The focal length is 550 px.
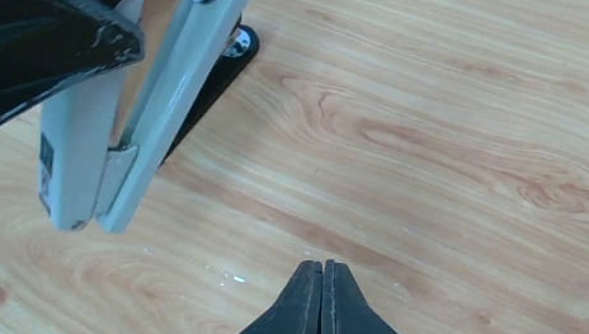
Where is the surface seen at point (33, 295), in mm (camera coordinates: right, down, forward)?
(-205, 101, 430)

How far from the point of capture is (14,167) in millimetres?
481

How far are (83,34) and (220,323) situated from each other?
263 millimetres

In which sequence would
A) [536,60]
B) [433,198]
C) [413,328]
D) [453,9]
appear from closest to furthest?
[413,328]
[433,198]
[536,60]
[453,9]

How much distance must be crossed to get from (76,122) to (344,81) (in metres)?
0.269

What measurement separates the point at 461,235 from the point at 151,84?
248mm

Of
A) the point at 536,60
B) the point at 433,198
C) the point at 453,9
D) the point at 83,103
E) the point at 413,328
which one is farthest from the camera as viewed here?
the point at 453,9

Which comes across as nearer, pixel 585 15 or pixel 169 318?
pixel 169 318

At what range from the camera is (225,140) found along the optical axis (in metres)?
0.451

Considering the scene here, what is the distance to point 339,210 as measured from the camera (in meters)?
0.408

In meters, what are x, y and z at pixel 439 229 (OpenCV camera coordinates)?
(0.106, 0.045, 0.388)

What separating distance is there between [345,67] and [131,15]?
0.911 feet

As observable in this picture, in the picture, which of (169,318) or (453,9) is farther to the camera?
(453,9)

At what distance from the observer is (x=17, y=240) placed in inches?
17.82

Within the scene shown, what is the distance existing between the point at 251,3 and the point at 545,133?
10.76 inches

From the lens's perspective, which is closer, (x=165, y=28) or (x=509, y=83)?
(x=165, y=28)

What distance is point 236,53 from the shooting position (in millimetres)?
469

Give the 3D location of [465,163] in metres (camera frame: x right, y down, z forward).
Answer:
(0.128, -0.003, 0.403)

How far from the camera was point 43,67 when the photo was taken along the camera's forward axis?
0.589 feet

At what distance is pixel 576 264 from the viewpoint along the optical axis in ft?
1.178

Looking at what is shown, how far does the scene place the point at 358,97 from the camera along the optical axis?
1.452 feet

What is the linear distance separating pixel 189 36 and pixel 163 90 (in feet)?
0.084

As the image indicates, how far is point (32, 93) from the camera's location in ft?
0.589
